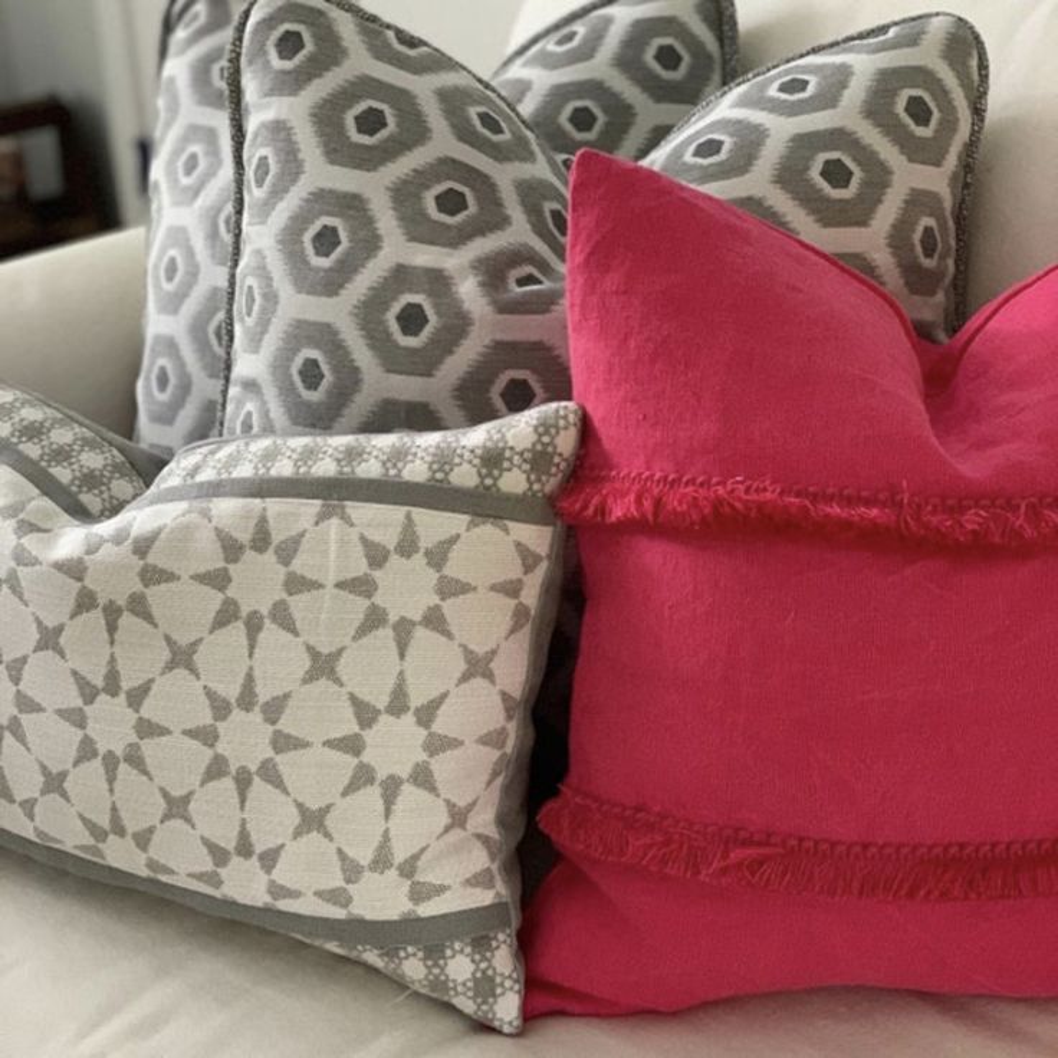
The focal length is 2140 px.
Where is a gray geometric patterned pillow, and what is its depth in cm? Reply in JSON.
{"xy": [858, 155], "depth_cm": 153.2}
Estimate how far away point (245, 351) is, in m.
1.575
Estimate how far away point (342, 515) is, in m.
1.389
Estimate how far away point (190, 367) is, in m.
1.736
